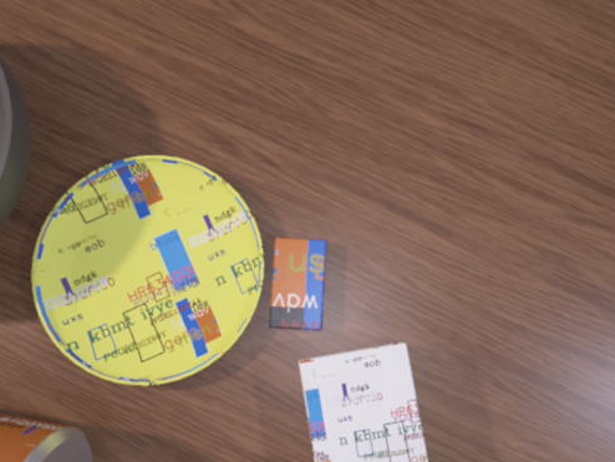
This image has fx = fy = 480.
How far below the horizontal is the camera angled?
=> 77 deg
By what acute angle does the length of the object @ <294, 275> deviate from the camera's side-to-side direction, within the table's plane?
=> 86 deg
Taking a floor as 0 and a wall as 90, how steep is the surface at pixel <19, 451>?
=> 54 deg
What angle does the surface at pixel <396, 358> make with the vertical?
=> 90 deg
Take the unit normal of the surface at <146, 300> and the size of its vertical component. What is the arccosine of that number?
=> 0 deg
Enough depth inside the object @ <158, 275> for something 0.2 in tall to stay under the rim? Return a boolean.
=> True
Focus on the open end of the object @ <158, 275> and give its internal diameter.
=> 5.1 in
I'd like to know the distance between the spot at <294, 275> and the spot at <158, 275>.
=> 3.2 in
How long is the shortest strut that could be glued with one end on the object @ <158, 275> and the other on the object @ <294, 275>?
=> 0.2 in
